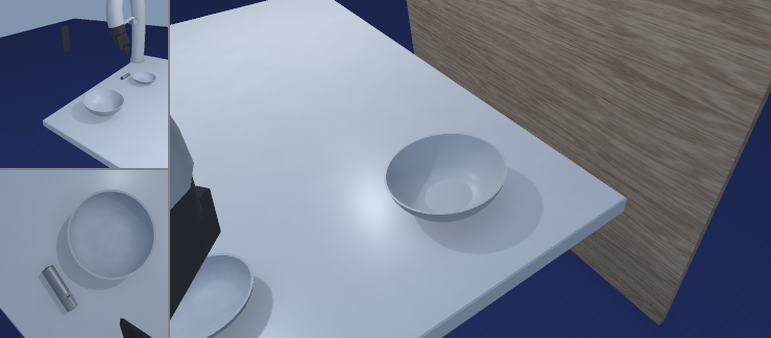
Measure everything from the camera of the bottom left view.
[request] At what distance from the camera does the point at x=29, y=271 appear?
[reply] 0.266m from the camera.
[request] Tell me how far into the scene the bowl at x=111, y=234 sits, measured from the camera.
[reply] It's roughly 0.286m from the lens.
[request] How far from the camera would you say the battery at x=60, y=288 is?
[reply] The camera is 0.255m from the battery at x=60, y=288.
